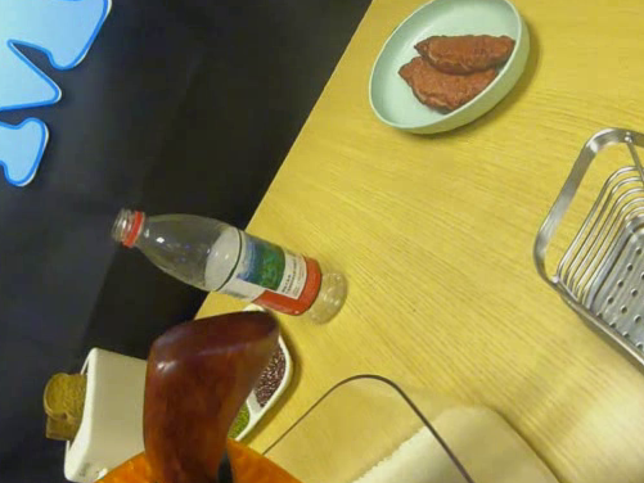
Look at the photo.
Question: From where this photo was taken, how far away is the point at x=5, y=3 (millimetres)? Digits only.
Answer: 384

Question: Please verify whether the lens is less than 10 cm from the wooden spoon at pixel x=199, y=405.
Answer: yes

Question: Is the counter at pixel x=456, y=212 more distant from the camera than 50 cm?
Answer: no

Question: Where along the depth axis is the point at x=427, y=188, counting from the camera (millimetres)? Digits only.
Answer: 353

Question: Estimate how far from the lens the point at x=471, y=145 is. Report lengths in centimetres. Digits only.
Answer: 32.6

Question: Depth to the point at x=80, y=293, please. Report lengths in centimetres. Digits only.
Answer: 57.1

